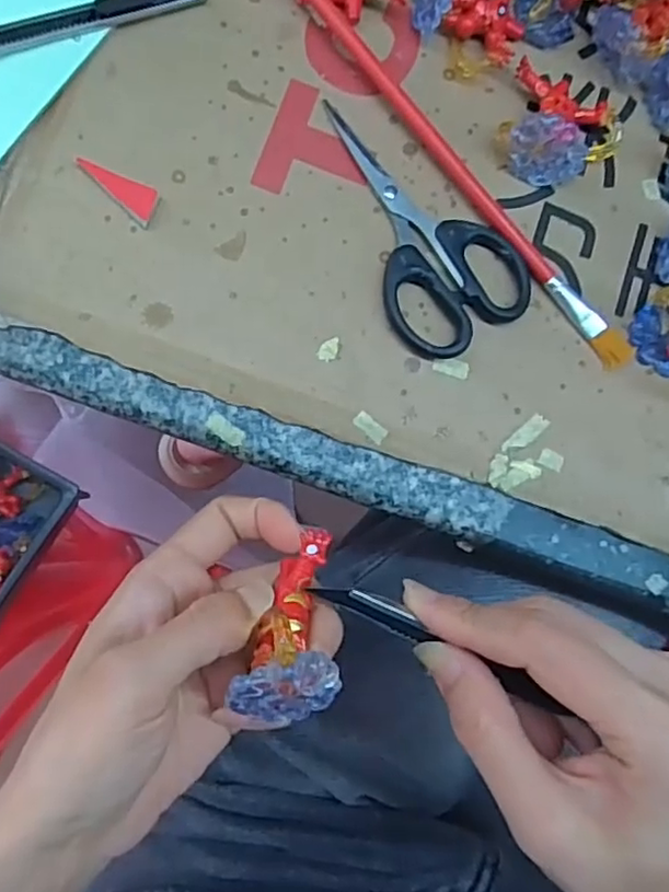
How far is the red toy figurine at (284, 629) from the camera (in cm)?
21.1
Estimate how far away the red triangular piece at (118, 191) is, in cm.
29.7
